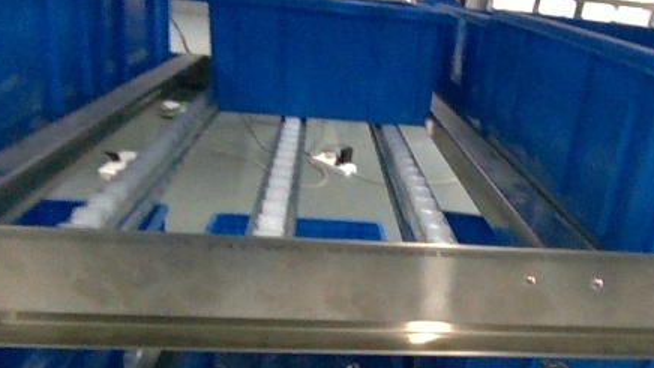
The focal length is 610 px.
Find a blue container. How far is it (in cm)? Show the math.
Position in the image: (293, 54)
Edges: (214, 47), (439, 66)
Size in pixels = √((439 − 214)² + (66 − 47)²) = 226 px
Actual size ≈ 32.3 cm
Depth = focal length × actual size ÷ size in pixels = 610 × 32.3 ÷ 226 = 87.2 cm
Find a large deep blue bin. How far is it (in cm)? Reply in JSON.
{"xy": [20, 81], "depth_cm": 60.3}
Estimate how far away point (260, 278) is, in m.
0.448
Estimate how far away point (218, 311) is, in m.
0.457
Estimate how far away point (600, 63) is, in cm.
54.5
